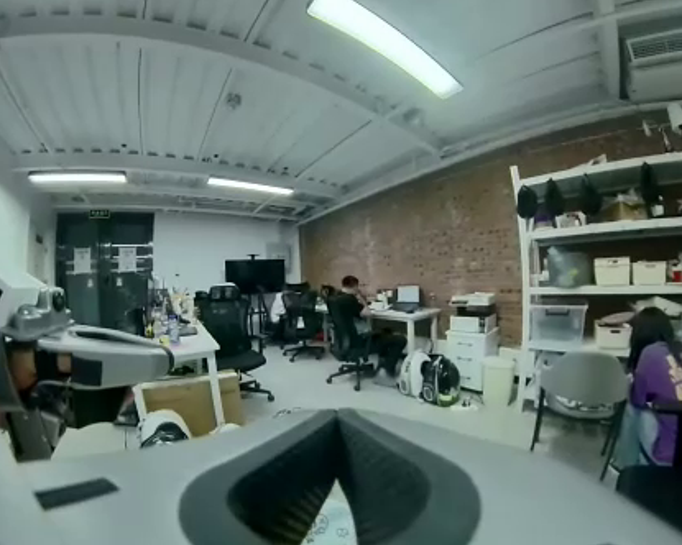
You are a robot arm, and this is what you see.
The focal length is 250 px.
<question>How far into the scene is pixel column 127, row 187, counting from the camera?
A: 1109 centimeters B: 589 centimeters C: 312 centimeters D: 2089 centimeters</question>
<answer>C</answer>
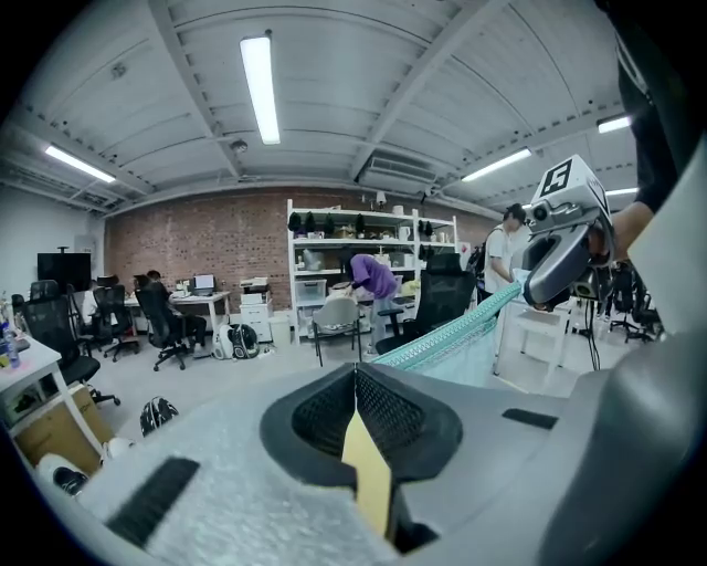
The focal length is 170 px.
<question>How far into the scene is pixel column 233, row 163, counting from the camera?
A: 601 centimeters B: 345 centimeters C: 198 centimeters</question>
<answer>C</answer>
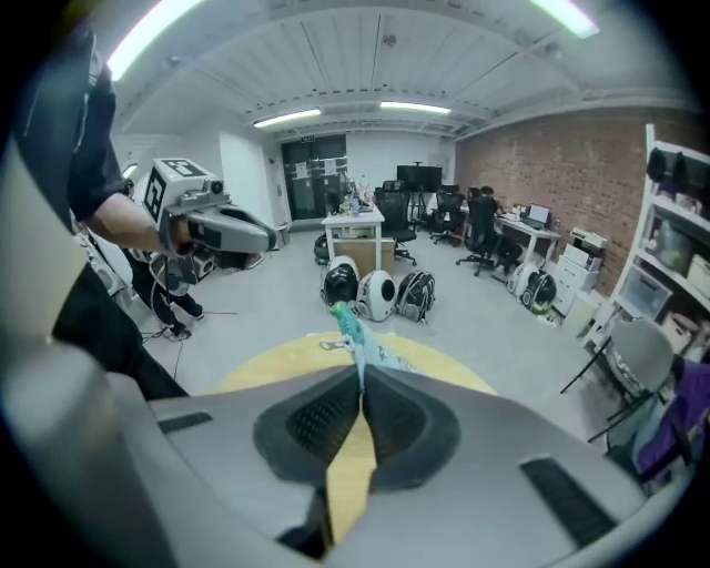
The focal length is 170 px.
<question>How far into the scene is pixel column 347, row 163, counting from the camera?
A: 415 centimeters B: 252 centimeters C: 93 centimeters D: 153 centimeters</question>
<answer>A</answer>
